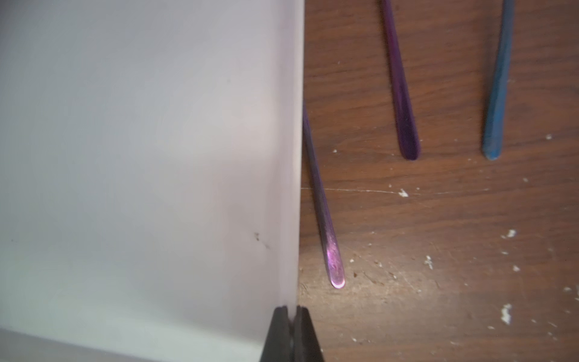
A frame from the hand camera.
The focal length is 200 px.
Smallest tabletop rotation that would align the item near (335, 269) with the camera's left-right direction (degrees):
76
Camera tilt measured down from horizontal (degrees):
88
